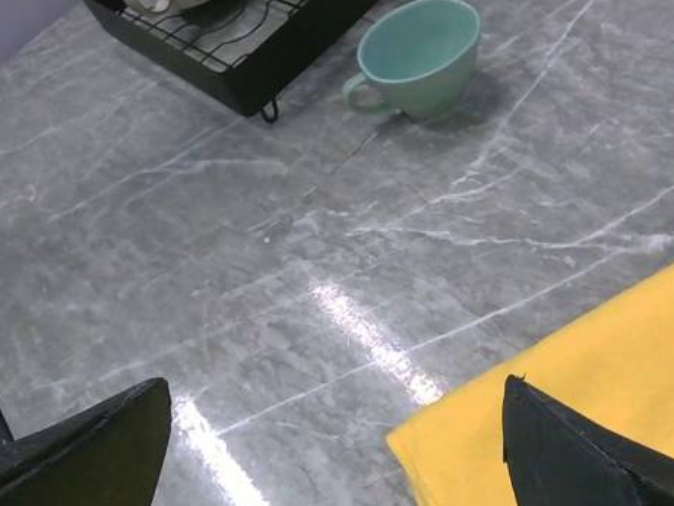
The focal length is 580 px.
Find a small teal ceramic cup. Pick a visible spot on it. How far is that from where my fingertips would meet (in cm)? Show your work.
Where the fingertips would meet: pixel (332, 393), depth: about 14.9 cm
Small teal ceramic cup: pixel (418, 53), depth: about 47.0 cm
Forward = object depth - fingertip depth = 47.0 - 14.9 = 32.1 cm
Right of the fingertips: about 5.9 cm
Down from the fingertips: about -24.0 cm
Distance = sqrt(forward^2 + right^2 + down^2) = sqrt(32.1^2 + 5.9^2 + (-24.0)^2) = 40.5 cm
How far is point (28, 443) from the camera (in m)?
0.099
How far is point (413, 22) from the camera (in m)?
0.457
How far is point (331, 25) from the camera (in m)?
0.504
